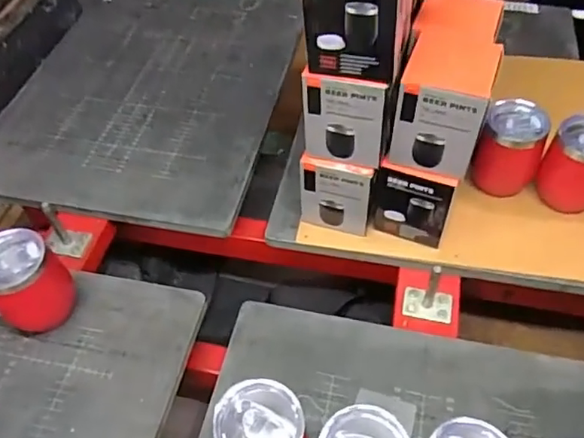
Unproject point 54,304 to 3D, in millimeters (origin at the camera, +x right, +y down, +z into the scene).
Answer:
(-272, 98, 635)

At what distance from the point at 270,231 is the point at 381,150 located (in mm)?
206

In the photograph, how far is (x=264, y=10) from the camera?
1081 millimetres

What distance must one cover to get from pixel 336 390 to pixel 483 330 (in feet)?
1.111

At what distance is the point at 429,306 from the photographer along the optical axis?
0.685 metres

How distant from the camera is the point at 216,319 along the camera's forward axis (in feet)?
2.923

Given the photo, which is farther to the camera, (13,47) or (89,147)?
(13,47)

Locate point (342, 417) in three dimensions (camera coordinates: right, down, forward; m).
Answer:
(0.044, 0.171, 0.475)

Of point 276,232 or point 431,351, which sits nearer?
point 431,351

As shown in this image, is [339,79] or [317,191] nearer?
[339,79]

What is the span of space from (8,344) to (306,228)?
39.1 centimetres

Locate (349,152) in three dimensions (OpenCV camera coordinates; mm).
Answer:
(66, -76, 633)

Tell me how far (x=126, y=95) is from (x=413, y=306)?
0.592m

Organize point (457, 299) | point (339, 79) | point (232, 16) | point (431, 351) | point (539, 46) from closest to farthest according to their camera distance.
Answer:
point (339, 79)
point (431, 351)
point (457, 299)
point (539, 46)
point (232, 16)

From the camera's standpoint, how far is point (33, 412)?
605 mm

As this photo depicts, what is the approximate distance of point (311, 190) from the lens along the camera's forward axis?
695mm

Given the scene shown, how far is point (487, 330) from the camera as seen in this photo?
2.777ft

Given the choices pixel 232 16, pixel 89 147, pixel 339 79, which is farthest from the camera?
pixel 232 16

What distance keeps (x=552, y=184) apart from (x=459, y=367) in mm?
294

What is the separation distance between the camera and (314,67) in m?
0.563

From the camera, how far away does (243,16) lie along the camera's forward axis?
1.077 metres

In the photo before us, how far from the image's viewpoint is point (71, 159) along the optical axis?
33.30 inches

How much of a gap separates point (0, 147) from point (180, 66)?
33.0 centimetres
